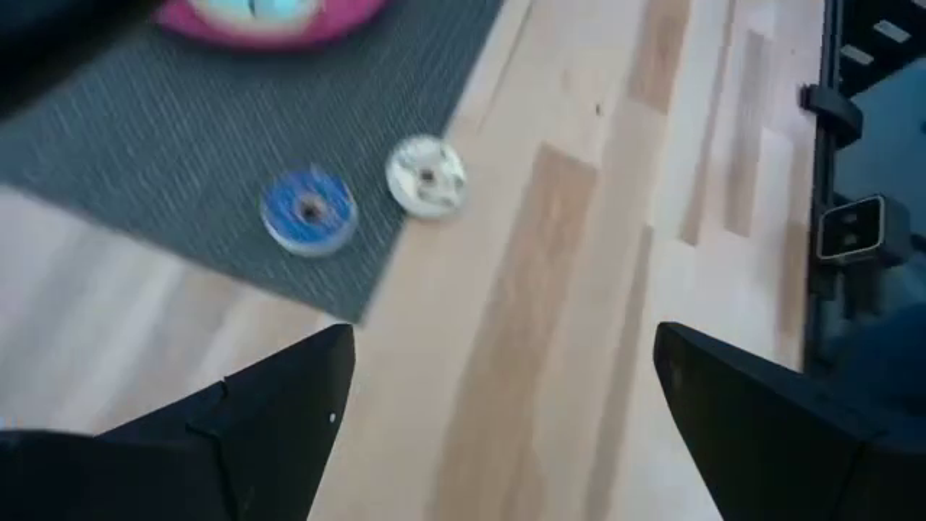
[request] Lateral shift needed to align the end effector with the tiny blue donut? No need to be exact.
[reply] For the tiny blue donut: 4 inches to the left.
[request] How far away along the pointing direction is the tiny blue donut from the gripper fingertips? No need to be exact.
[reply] About 6 inches, forward only.
